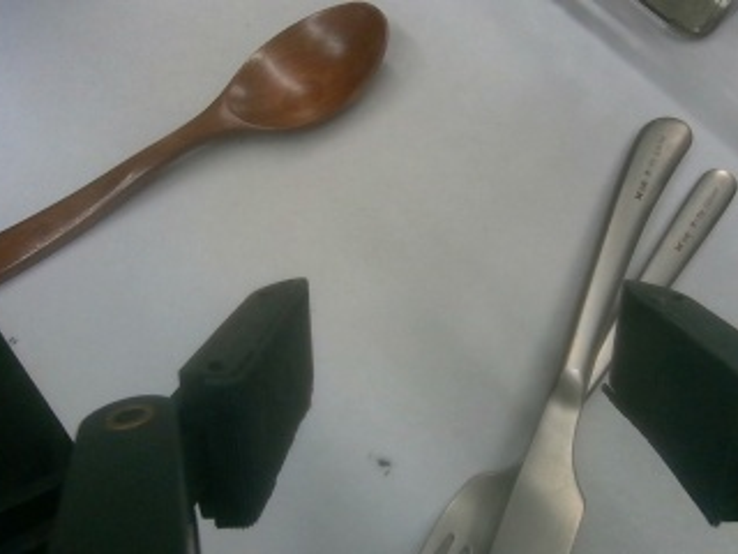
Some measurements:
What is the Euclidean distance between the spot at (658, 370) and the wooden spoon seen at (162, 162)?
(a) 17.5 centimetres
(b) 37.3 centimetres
a
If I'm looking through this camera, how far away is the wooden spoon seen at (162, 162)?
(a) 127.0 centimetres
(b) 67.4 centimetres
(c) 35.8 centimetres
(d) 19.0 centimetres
d
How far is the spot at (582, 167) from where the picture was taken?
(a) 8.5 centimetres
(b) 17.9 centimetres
b
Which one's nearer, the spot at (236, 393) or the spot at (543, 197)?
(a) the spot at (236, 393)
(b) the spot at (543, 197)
a
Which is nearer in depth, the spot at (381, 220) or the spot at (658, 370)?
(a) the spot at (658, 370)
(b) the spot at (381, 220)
a
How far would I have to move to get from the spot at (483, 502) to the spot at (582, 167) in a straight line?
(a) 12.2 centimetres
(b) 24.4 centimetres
a
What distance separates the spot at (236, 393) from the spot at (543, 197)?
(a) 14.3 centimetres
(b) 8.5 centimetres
a
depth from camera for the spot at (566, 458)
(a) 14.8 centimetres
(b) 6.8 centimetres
a
